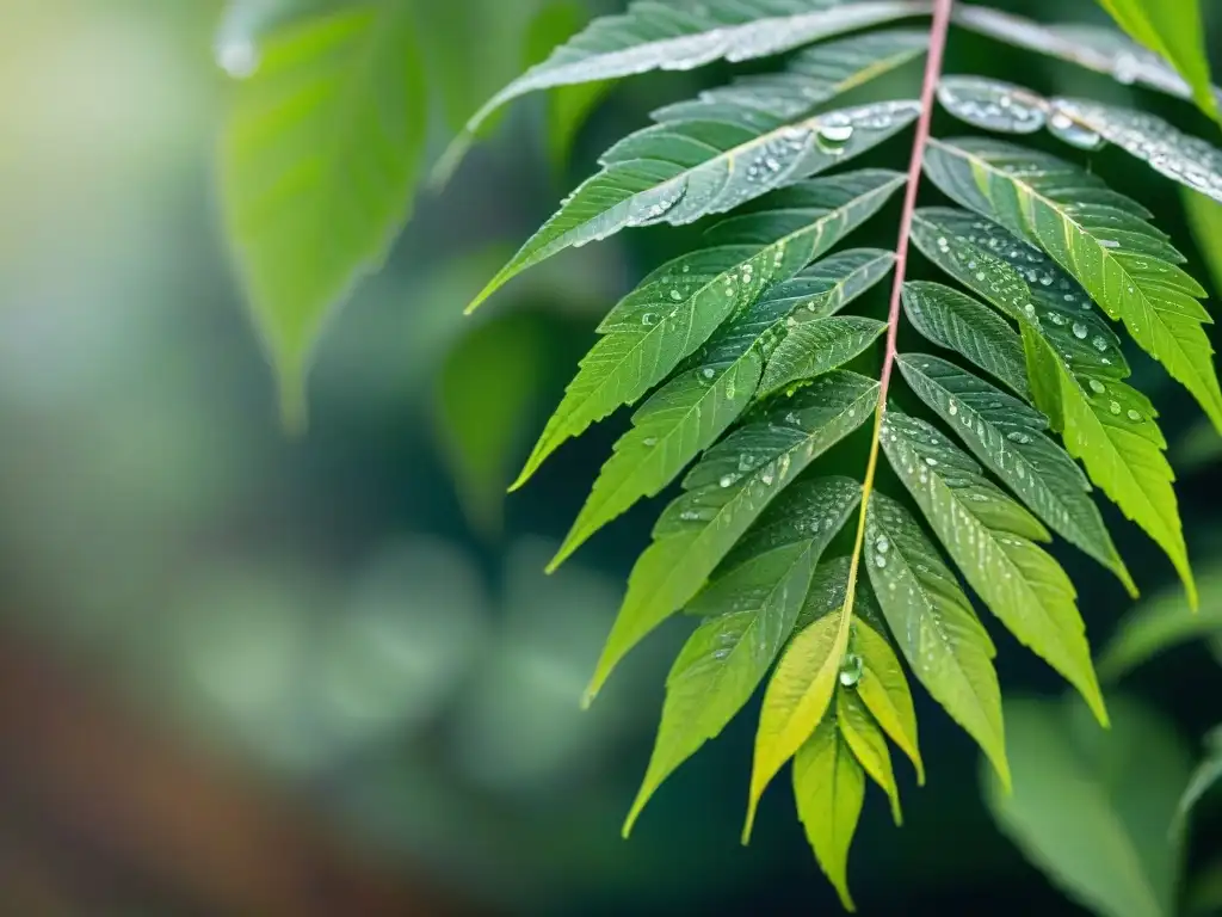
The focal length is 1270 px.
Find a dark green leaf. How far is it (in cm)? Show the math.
Position in the image: (1067, 365)
Endpoints: (961, 211), (1191, 594)
Size in the image = sqrt((1191 - 961)**2 + (594 - 211)**2) = 447 px
Real size ~ 6.0 cm
Distance from the camera = focal length * real size / size in the image = 1270 * 6.0 / 447 = 17.0 cm
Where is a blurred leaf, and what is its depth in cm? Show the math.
Position in the image: (491, 407)
Endpoints: (470, 522), (510, 314)
Size in the image = sqrt((510 - 470)**2 + (522 - 314)**2) = 212 px
Real size ~ 5.1 cm
Distance from the camera = focal length * real size / size in the image = 1270 * 5.1 / 212 = 30.6 cm
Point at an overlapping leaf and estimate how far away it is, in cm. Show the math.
Position in the image: (727, 149)
Endpoints: (470, 307), (918, 50)
Size in the image = sqrt((918 - 470)**2 + (307 - 50)**2) = 516 px
Real size ~ 7.9 cm
Distance from the camera = focal length * real size / size in the image = 1270 * 7.9 / 516 = 19.4 cm
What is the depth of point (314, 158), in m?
0.24
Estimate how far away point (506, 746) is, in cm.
36.0
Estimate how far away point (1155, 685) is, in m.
0.30
